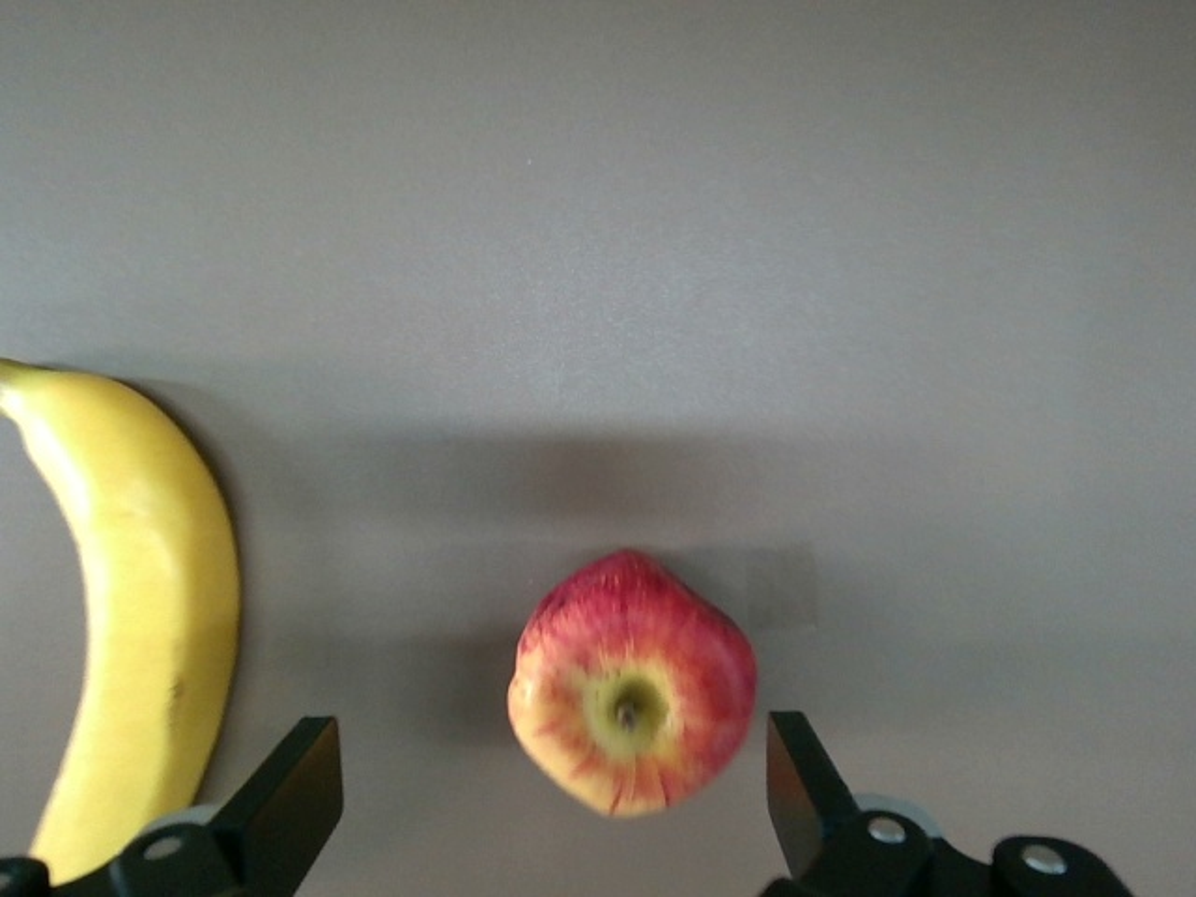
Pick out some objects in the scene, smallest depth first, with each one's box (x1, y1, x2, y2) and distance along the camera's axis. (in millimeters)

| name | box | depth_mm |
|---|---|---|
| red apple | [508, 549, 757, 817] | 197 |
| yellow banana | [0, 359, 239, 882] | 218 |

